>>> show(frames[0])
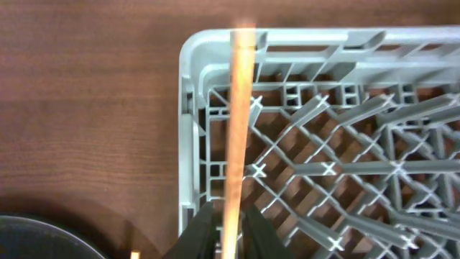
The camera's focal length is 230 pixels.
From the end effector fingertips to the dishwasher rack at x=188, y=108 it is one hundred nine millimetres.
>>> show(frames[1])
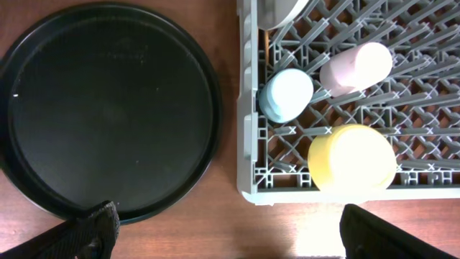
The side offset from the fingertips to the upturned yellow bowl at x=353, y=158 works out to one hundred sixty-eight millimetres to the right.
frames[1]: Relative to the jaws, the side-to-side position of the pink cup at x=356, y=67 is one hundred seventy-nine millimetres to the right.
